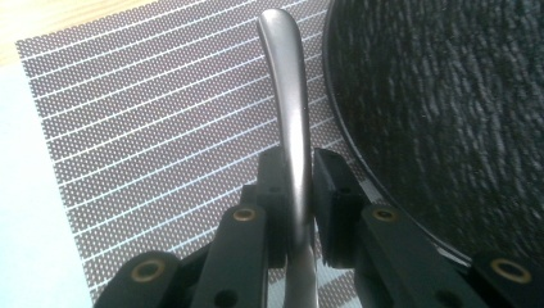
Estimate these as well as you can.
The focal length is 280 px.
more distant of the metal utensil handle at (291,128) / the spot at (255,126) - The spot at (255,126).
